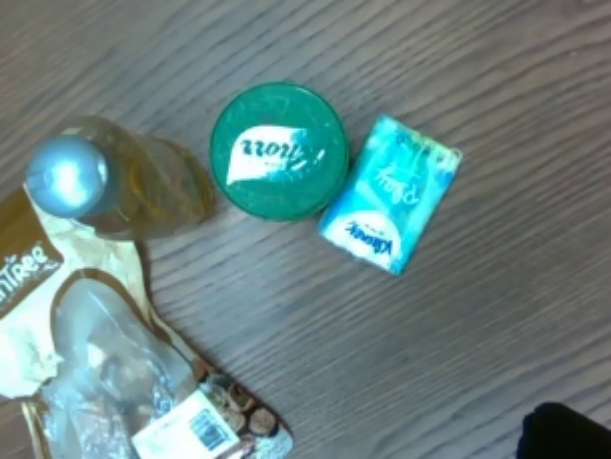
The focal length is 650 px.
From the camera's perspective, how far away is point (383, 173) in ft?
1.180

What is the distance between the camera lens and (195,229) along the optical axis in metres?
0.392

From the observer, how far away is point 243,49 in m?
0.386

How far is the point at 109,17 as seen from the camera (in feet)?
1.274

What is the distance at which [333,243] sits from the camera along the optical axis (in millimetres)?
389

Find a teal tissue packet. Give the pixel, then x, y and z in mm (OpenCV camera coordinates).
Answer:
(387, 195), at (43, -19, 360)

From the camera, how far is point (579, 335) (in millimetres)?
387

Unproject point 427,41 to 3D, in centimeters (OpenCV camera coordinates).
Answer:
(6.9, -10.9, 38.3)

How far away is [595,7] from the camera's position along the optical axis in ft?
1.242

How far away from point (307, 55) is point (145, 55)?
0.327 ft

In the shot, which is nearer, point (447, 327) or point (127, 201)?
point (127, 201)

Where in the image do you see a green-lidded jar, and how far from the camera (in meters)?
(277, 153), 0.299 meters

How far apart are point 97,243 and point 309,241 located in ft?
0.406

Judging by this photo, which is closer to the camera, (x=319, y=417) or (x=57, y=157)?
(x=57, y=157)

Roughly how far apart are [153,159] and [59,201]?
0.058 metres

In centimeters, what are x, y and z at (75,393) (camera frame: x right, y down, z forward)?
(-13.5, 9.7, 37.2)

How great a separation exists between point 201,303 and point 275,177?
126 millimetres

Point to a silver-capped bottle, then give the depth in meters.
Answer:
(71, 171), 0.226 meters

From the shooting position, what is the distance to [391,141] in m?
0.359

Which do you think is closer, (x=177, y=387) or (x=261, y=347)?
(x=177, y=387)

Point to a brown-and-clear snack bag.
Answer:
(67, 347)
